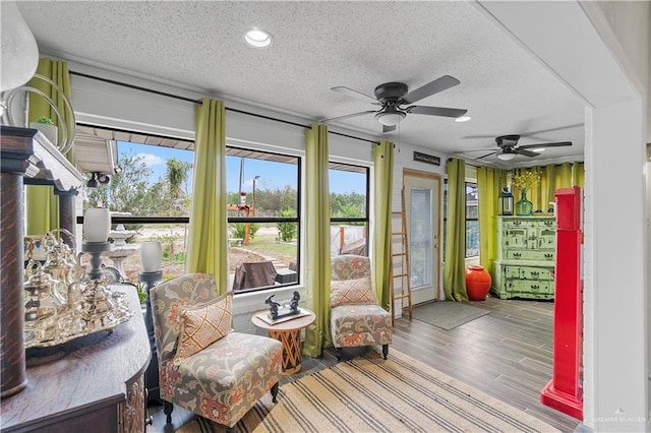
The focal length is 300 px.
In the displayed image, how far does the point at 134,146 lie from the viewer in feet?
8.71

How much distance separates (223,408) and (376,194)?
2.94m

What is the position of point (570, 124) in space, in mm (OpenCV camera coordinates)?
(2877, -1083, 3512)

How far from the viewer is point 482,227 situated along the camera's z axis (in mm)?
5695

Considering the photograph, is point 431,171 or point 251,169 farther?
point 431,171

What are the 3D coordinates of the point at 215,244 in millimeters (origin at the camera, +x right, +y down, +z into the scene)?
(-987, 250, 2670)

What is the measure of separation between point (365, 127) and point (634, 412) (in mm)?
3303

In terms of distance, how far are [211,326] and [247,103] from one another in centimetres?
207

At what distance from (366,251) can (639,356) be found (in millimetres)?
2938

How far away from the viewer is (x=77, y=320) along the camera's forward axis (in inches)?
39.1

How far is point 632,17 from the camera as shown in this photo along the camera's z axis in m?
1.54

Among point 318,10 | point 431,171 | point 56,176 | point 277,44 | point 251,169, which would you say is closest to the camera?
point 56,176

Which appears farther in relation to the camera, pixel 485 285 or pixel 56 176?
pixel 485 285

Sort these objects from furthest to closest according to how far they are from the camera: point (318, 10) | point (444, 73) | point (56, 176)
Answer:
point (444, 73), point (318, 10), point (56, 176)

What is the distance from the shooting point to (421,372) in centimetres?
284

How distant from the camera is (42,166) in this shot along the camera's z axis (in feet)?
2.89

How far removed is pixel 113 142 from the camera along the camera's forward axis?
2568 mm

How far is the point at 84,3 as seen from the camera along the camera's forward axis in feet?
5.14

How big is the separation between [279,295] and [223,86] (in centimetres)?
220

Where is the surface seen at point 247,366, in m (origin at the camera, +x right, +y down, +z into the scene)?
(-0.53, 1.02, 2.03)

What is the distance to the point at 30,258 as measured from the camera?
43.4 inches

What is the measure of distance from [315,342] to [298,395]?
0.74m

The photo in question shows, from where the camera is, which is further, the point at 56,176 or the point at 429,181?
the point at 429,181
